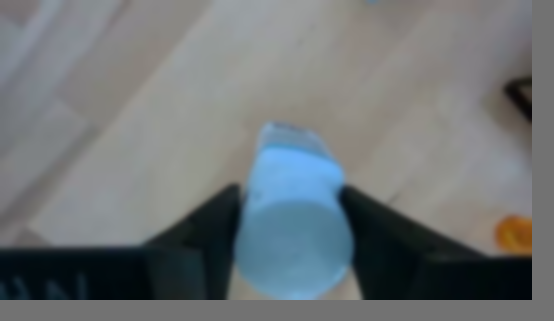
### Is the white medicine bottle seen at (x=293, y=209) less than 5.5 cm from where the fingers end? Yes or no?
Yes

